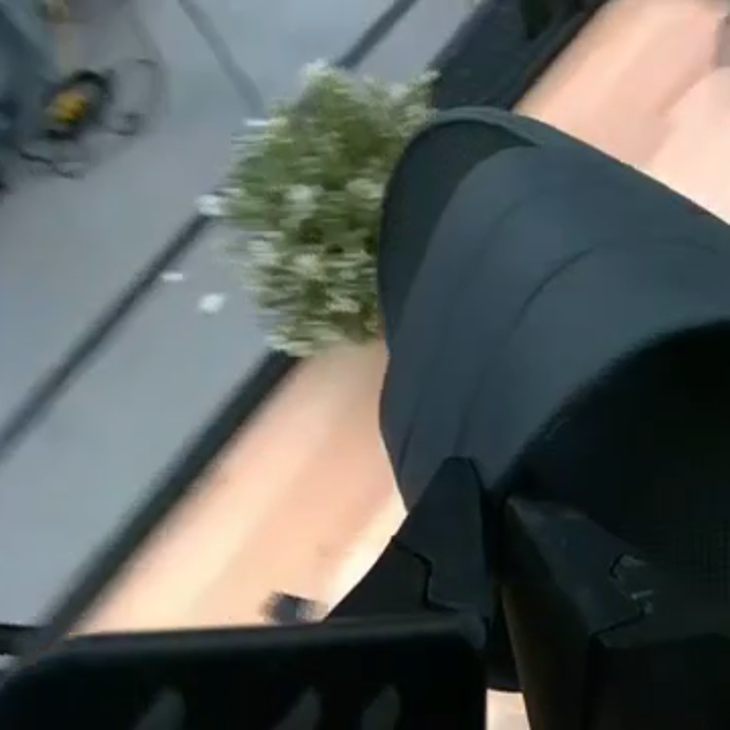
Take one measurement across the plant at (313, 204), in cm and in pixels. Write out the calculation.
Actual size ≈ 17.0 cm
Endpoints: (280, 348), (344, 72)
Size in the image = √((344 - 280)² + (348 - 72)²) = 283 px
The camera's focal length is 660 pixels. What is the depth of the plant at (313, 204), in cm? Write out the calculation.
Depth = focal length · actual size / size in the image = 660 · 17.0 / 283 = 39.6 cm
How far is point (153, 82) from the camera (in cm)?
214.5
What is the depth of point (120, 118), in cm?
210.7
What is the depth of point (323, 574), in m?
0.48
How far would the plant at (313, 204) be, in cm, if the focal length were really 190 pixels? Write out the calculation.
Depth = focal length · actual size / size in the image = 190 · 17.0 / 283 = 11.4 cm
